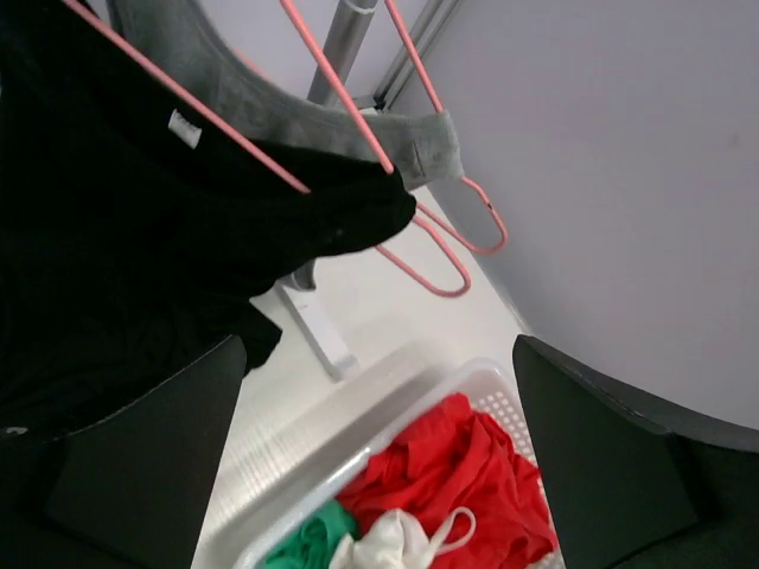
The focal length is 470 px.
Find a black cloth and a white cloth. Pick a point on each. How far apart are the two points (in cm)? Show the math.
Black cloth: at (148, 236), depth ≈ 41.4 cm
White cloth: at (396, 544), depth ≈ 39.5 cm
Offset in the image plane ≈ 34.6 cm
Depth offset = 41.4 − 39.5 = 1.9 cm
Straight-line distance = √(offset in the image plane² + depth offset²) = √(34.6² + 1.9²) = 34.7 cm
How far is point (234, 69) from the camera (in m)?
0.299
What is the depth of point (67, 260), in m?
0.446
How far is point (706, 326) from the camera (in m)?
0.559
